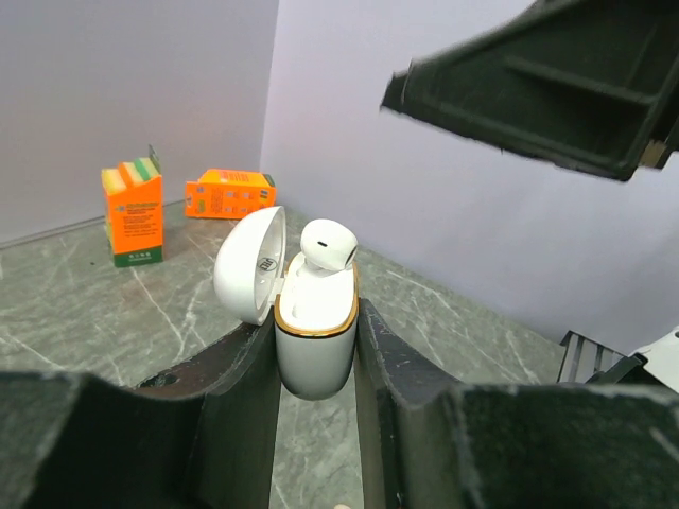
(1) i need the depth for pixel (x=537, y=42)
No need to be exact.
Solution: 5 inches
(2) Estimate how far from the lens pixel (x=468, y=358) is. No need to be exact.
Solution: 23 inches
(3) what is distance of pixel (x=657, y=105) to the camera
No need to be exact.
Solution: 5 inches
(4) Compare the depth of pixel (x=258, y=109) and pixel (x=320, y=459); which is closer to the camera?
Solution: pixel (x=320, y=459)
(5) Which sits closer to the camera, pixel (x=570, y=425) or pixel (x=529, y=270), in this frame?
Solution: pixel (x=570, y=425)
